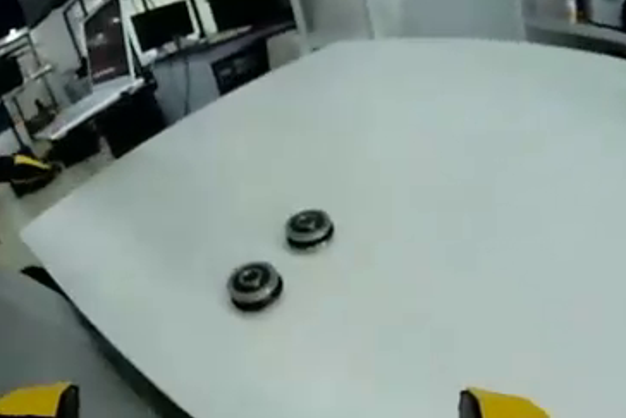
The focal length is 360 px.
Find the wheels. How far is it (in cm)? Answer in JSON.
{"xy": [255, 284], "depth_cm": 27.5}
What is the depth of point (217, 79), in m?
2.234
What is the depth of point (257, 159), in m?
0.514
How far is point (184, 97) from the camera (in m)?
2.444
